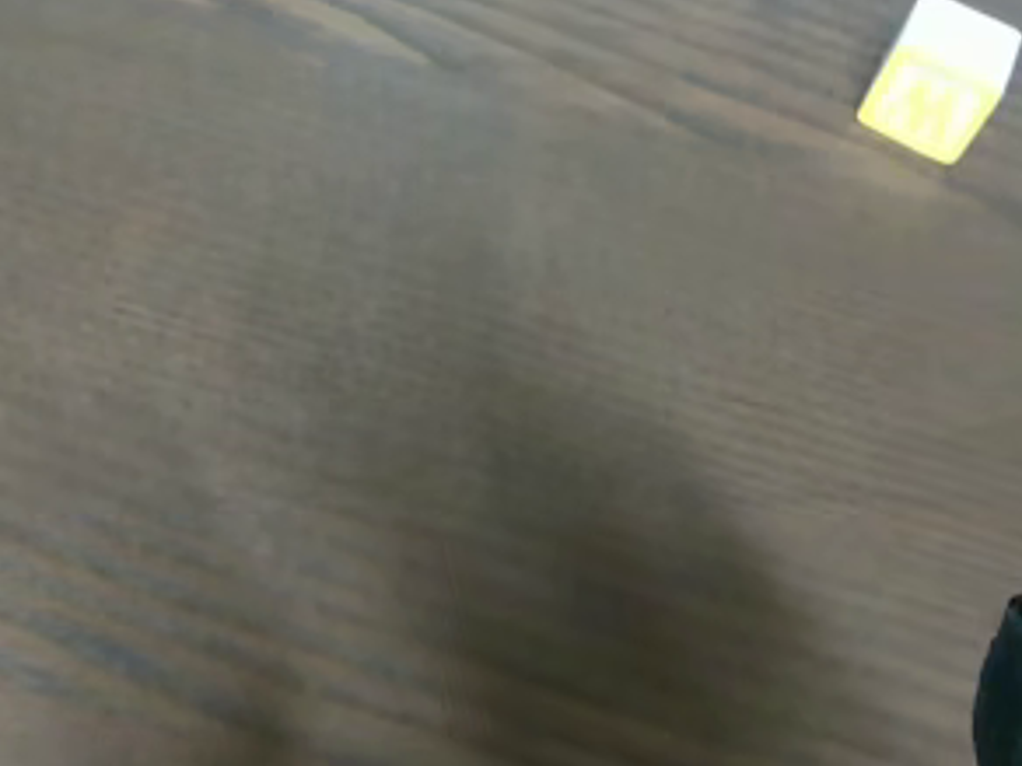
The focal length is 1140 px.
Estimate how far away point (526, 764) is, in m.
0.202
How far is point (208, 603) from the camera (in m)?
0.211
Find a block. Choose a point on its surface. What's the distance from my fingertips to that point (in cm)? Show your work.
Where the fingertips would meet: at (437, 652), depth: about 9.5 cm
Block: at (950, 61), depth: about 30.3 cm
Ahead = object depth - fingertip depth = 30.3 - 9.5 = 20.8 cm
Right of the fingertips: about 13.5 cm
Down from the fingertips: about -8.4 cm
Total distance = sqrt(ahead^2 + right^2 + down^2) = sqrt(20.8^2 + 13.5^2 + (-8.4)^2) = 26.2 cm
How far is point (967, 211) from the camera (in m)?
0.311
